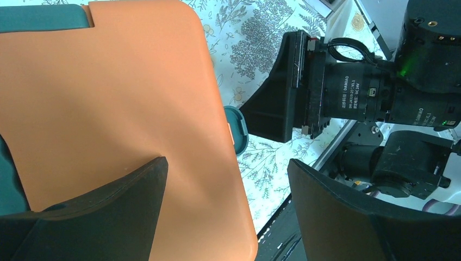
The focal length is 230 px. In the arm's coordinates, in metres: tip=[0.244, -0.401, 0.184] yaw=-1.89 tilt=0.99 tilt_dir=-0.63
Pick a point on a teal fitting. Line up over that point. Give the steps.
Teal fitting: at (237, 129)
Where the gripper would land: (218, 160)
Error right in the image ≈ 0.040 m
Error up in the image ≈ 0.025 m
Image right, in the arm's axes = (cos(yaw), sin(yaw)) = (cos(-1.89), sin(-1.89)) = (-0.314, -0.949)
Image up, in the arm's axes = (-sin(yaw), cos(yaw)) = (0.949, -0.314)
Move = error right × image right + error up × image up = 0.040 × (-0.314, -0.949) + 0.025 × (0.949, -0.314) = (0.011, -0.046) m
Goal = tip + move = (0.244, -0.401) + (0.011, -0.046) = (0.255, -0.447) m
Length of the move = √(0.011² + (-0.046)²) = 0.047 m
Lined up before the move (within 0.02 m)? 0.047 ≥ 0.02, so no
